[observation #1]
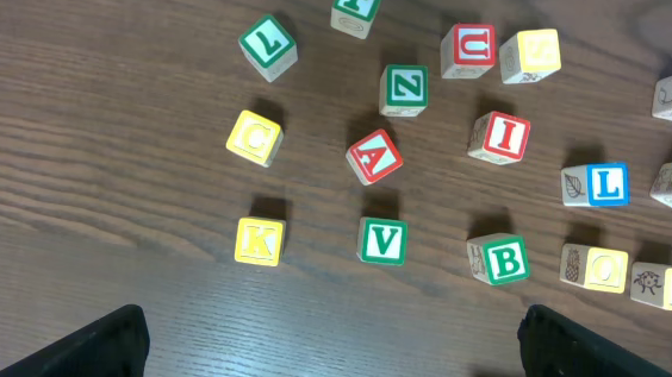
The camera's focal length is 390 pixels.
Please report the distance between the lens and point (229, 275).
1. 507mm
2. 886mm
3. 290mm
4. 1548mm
3
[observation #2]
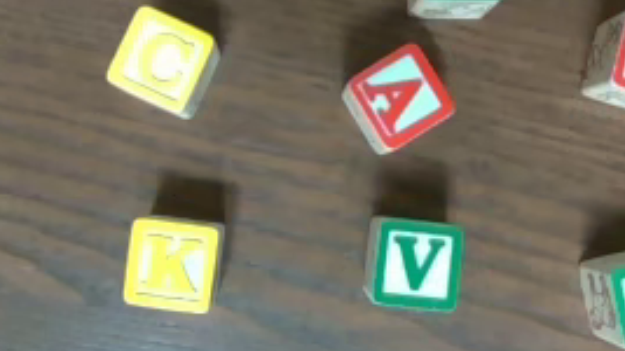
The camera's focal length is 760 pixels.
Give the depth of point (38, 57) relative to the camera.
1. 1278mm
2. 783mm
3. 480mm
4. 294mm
4
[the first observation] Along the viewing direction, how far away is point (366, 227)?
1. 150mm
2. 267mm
2
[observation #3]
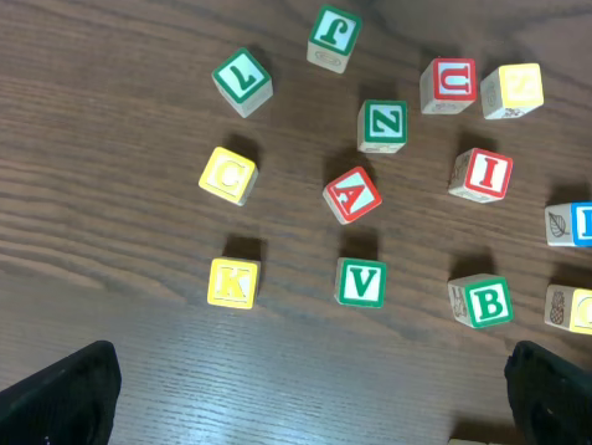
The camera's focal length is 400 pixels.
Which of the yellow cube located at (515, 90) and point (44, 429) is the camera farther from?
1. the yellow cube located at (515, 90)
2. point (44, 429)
1
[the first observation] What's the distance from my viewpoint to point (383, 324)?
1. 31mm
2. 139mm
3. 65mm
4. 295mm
4
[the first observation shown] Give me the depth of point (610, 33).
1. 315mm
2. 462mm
1
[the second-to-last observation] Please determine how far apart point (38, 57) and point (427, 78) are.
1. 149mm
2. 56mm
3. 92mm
1
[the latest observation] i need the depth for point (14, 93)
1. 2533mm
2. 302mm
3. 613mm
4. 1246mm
2
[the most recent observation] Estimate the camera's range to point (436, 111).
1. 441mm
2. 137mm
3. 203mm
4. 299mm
4
